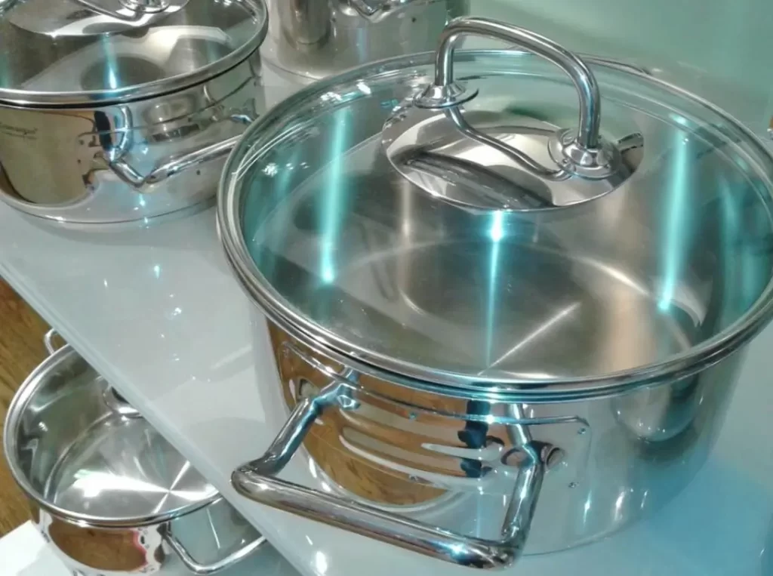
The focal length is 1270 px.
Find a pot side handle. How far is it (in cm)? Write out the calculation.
Location: (375, 518)
Edges: (247, 462), (525, 537)
Apparent span = √((525 - 247)² + (537 - 462)²) = 288 px
Real span ≈ 11.2 cm
Distance = focal length × real span / apparent span = 1270 × 11.2 / 288 = 49.4 cm
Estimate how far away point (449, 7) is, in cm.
84.7
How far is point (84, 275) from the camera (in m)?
0.734
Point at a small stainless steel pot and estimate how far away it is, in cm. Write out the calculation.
Location: (112, 478)
Edges: (17, 395), (217, 571)
Apparent span = √((217 - 17)² + (571 - 395)²) = 266 px
Real span ≈ 19.7 cm
Distance = focal length × real span / apparent span = 1270 × 19.7 / 266 = 94.1 cm
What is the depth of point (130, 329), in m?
0.692
